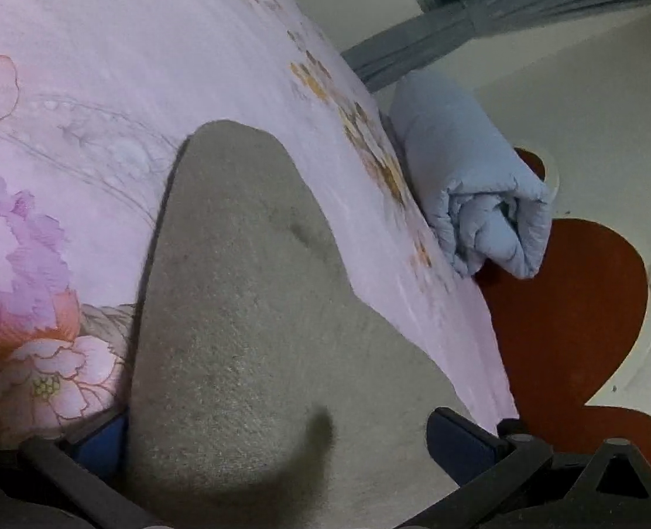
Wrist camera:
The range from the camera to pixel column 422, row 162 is 1.078 m.
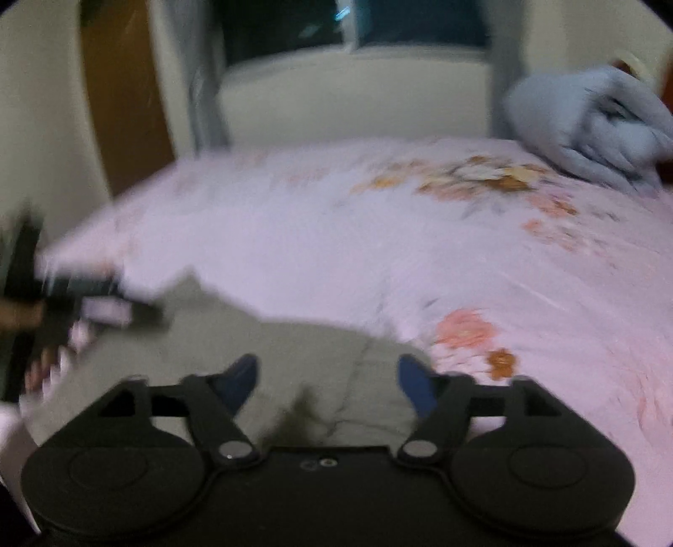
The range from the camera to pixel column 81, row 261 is 0.554 m.
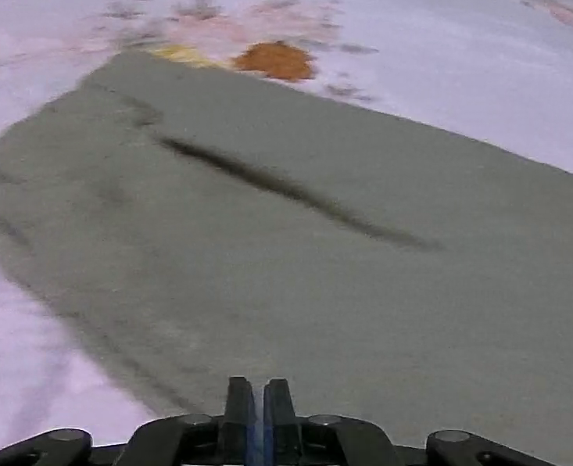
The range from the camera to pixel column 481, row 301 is 0.230 m.
